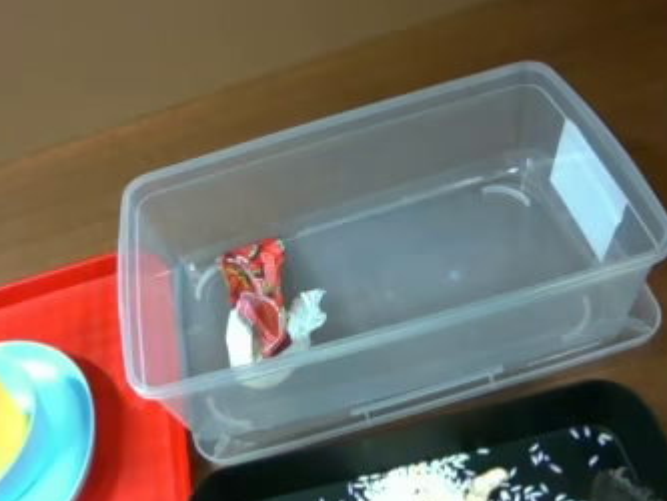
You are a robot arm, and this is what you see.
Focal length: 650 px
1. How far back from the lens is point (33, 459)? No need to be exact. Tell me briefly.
Estimated at 16 inches.
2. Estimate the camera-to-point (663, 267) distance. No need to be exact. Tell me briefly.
18 inches from the camera.
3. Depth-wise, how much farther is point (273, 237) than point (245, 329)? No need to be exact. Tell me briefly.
My estimate is 3 inches.
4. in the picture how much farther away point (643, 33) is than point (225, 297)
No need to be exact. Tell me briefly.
5 inches more distance.
